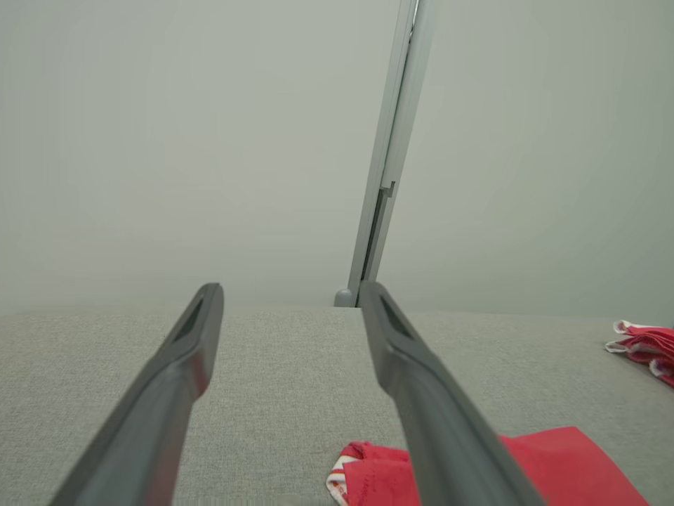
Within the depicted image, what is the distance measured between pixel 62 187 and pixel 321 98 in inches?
21.06

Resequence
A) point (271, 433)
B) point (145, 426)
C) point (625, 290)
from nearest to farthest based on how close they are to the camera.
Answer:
point (145, 426) → point (271, 433) → point (625, 290)

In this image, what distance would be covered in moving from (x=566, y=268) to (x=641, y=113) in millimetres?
377

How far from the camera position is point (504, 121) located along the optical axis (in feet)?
2.479

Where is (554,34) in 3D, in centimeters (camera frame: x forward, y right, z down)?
(71.3, 42.5, -42.7)

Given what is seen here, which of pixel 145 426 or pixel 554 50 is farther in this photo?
pixel 554 50

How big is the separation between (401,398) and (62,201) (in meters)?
0.796

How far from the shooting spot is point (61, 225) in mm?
640

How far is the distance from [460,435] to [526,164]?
866 millimetres

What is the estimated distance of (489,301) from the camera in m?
0.920

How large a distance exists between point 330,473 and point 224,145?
0.600m

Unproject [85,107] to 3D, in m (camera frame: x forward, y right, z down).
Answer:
(0.581, -0.456, -0.266)

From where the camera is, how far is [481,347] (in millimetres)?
430

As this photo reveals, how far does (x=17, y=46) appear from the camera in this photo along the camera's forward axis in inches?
20.55

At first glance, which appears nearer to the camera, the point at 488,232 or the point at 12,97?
the point at 12,97

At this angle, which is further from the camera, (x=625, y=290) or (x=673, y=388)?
(x=625, y=290)

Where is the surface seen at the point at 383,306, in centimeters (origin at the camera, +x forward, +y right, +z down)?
(9.3, 1.2, 1.4)

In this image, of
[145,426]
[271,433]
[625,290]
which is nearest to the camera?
[145,426]

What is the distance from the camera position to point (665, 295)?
1.026 meters

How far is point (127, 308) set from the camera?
1.344ft

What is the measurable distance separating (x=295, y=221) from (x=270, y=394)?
0.491 meters

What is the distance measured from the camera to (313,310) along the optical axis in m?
0.468

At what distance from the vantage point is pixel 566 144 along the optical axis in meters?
0.801
